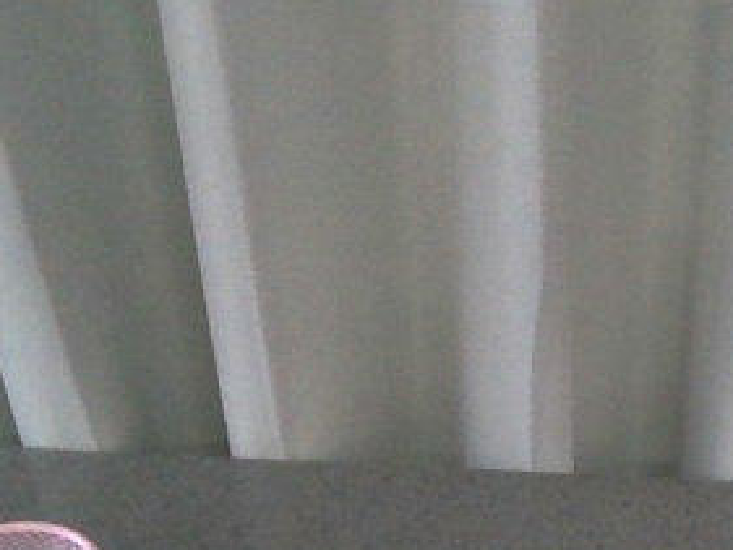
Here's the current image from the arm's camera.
| depth at the spot at pixel x=567, y=431 | 62.9 cm |
| measured depth of the spot at pixel x=345, y=264 | 63.3 cm |
| the spot at pixel x=71, y=499 distance from viewpoint | 65.0 cm |
| the spot at pixel x=254, y=314 observed depth | 62.1 cm |
| the spot at pixel x=329, y=243 distance to camera | 62.3 cm |
